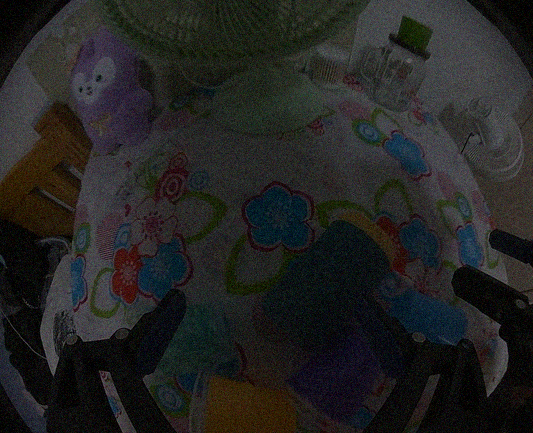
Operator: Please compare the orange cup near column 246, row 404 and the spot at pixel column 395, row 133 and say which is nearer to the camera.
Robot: The orange cup near column 246, row 404.
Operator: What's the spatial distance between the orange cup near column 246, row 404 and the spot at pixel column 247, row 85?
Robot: About 36.5 centimetres.
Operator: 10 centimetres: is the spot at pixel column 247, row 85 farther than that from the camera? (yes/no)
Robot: Yes.
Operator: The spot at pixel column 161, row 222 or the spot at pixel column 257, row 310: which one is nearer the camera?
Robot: The spot at pixel column 257, row 310.
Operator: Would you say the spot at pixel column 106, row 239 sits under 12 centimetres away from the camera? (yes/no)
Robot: No.
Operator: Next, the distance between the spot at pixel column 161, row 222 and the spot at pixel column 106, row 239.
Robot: About 9.7 centimetres.
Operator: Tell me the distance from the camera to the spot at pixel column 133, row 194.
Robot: About 23.1 centimetres.
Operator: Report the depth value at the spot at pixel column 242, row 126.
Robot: About 25.1 centimetres.
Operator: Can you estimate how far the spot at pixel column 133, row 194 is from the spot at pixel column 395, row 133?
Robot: About 40.1 centimetres.
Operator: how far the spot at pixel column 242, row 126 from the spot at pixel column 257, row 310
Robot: About 22.9 centimetres.
